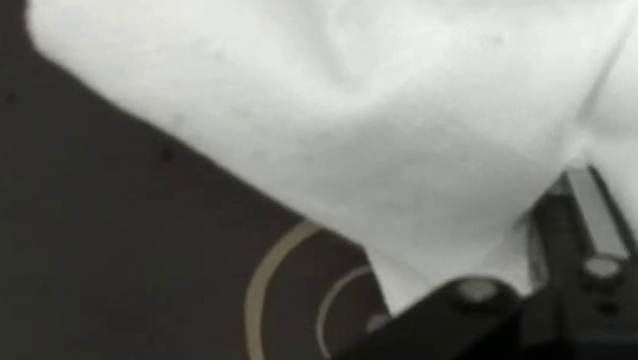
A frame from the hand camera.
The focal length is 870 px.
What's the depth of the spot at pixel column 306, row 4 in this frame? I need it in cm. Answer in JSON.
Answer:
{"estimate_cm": 14.3}
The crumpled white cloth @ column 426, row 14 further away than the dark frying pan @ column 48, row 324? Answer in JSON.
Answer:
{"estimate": false}
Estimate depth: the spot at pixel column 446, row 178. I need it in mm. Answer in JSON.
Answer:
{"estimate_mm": 148}
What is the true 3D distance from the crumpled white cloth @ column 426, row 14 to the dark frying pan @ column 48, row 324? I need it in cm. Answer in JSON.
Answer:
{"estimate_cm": 10.2}
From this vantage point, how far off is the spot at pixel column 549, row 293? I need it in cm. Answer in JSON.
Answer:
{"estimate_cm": 12.8}
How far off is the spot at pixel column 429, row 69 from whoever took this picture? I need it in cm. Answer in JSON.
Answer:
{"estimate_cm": 13.9}
